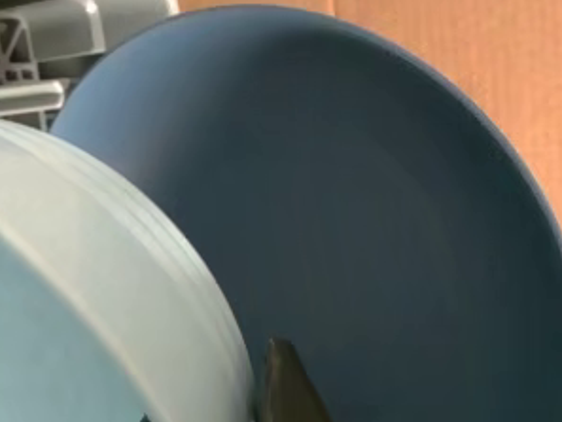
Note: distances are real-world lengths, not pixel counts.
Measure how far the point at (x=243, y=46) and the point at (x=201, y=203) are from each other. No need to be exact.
Roughly 69mm.

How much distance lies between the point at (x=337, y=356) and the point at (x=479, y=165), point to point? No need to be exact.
Roughly 97mm.

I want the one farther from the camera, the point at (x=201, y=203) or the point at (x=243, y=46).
The point at (x=201, y=203).

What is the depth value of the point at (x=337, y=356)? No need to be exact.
Roughly 236mm.

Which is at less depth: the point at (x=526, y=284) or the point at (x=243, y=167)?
The point at (x=526, y=284).

